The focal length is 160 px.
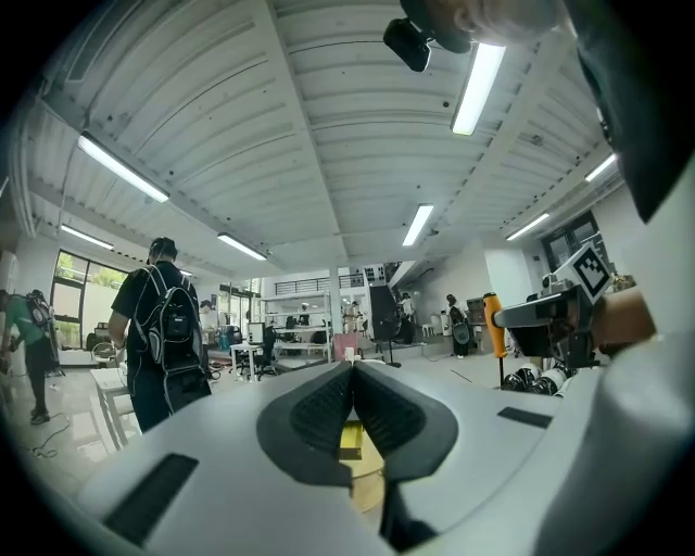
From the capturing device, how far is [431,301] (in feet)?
19.363

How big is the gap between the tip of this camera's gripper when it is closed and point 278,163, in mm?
2203

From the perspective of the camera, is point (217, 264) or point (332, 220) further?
point (217, 264)

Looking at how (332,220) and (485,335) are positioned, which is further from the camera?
(485,335)

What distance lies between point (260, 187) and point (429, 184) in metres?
2.374

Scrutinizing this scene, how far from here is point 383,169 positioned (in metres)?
1.838

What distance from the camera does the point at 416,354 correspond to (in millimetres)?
3987

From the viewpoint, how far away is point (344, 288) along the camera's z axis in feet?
20.389

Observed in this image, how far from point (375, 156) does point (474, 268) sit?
12.625ft

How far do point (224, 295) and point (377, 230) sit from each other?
5.913m

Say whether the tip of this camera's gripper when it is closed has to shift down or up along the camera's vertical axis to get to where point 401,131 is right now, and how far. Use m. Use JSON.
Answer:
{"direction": "up", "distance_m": 1.597}

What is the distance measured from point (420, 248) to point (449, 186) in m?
2.299

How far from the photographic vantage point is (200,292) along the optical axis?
4720 millimetres

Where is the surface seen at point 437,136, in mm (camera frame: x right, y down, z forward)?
(936, -1584, 1334)

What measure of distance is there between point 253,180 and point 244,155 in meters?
0.390

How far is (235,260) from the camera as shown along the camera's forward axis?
395.3cm

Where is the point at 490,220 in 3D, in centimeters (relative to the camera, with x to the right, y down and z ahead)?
(318.9, -137.6, 300.2)

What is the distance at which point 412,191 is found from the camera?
2234 millimetres

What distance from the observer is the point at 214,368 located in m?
3.334

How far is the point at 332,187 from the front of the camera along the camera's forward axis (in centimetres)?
206.9

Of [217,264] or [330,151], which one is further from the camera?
[217,264]

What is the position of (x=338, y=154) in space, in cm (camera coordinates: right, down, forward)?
(-14.8, -141.5, 157.9)

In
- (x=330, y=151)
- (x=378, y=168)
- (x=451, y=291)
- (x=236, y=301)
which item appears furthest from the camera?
(x=236, y=301)

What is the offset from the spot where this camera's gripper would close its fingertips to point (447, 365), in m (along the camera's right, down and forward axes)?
(2.036, 1.747, 2.865)

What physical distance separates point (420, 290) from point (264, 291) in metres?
6.278

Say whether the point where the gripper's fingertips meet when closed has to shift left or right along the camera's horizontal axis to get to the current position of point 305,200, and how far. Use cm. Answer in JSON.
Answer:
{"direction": "left", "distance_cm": 69.1}

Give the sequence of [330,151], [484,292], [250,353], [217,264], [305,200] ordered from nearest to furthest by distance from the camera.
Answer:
1. [330,151]
2. [305,200]
3. [250,353]
4. [484,292]
5. [217,264]
